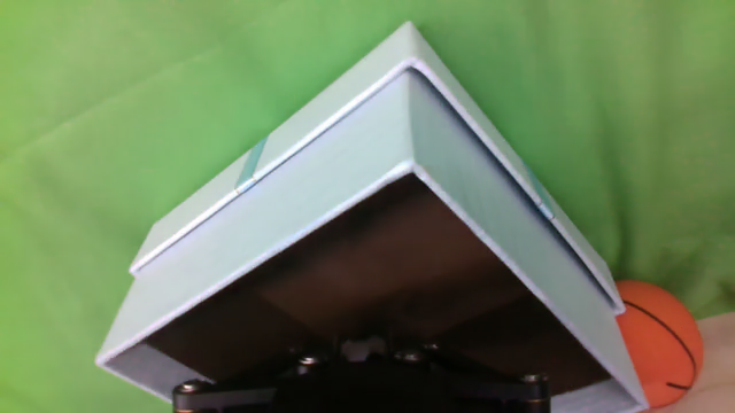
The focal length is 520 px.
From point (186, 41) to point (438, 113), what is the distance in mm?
100

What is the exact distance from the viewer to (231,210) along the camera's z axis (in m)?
0.182

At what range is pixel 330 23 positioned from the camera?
18.5 centimetres

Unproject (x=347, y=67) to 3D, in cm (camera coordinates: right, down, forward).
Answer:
(-0.9, -5.1, 19.5)

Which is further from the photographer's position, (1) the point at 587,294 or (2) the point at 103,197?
(2) the point at 103,197

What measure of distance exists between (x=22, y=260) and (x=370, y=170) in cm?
22.2

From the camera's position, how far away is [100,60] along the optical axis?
19.7cm

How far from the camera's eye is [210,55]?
0.194m

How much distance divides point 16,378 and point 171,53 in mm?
262

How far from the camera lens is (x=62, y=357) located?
1.026ft

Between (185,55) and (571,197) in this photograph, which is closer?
(185,55)

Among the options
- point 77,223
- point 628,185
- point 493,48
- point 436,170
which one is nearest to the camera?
point 436,170

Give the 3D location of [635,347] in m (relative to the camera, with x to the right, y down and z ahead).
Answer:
(0.118, 0.065, 0.234)

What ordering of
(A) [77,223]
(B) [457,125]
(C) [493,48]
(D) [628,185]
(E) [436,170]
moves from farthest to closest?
(A) [77,223] > (D) [628,185] > (C) [493,48] > (B) [457,125] > (E) [436,170]

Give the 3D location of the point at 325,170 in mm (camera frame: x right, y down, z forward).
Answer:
(-13, -9, 151)

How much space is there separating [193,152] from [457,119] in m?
0.116

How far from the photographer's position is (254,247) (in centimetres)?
15.0

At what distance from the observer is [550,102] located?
20.1 cm

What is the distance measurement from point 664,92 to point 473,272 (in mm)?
108

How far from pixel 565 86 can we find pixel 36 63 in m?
0.201

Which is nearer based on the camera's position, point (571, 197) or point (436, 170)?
point (436, 170)

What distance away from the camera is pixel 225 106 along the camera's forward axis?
8.12 inches

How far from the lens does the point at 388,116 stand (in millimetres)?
145
